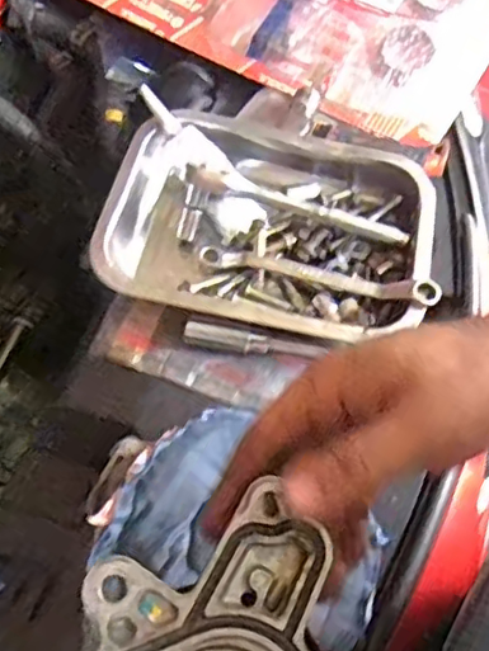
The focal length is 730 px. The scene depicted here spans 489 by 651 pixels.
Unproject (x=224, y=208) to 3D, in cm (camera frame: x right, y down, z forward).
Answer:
(-1.7, -9.9, 61.6)

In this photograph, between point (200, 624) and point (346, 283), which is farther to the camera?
point (346, 283)

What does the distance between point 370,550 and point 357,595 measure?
0.097 ft

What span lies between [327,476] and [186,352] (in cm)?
30.8

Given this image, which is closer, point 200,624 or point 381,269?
point 200,624

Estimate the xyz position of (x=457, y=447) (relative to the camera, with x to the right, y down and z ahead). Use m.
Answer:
(0.082, 0.047, 0.278)

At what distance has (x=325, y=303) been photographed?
577 millimetres

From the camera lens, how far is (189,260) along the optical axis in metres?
0.612

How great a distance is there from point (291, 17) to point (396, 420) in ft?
1.857

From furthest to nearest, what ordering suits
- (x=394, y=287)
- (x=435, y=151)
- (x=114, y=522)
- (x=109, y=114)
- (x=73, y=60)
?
(x=73, y=60), (x=109, y=114), (x=435, y=151), (x=394, y=287), (x=114, y=522)

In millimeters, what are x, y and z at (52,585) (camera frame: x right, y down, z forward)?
(-215, 294, 881)

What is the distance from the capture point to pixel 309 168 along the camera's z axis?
63.7cm

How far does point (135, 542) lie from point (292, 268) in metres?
0.232

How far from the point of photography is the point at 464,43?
690 mm

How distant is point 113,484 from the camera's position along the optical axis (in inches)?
19.39

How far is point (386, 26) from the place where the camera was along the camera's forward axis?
687 millimetres

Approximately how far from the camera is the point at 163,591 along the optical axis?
0.910 feet

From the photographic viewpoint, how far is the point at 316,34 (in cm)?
71.2

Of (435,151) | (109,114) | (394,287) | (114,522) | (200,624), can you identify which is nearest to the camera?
(200,624)

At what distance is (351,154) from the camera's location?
0.625 meters

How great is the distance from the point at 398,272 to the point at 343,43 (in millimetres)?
264

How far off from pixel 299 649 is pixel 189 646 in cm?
4.0

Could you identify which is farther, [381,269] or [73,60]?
[73,60]
